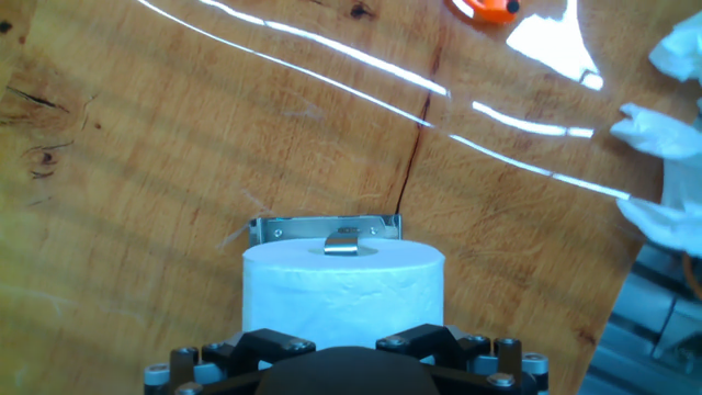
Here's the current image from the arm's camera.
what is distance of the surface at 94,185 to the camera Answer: 12.9 inches
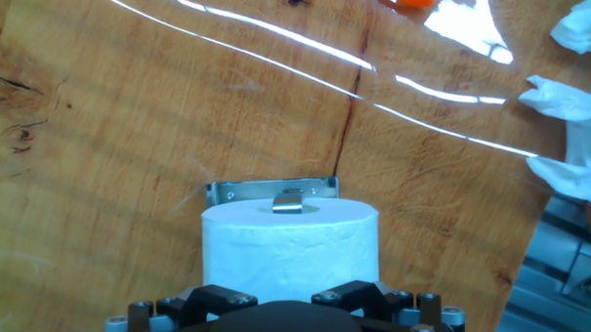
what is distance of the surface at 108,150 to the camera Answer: 13.2 inches
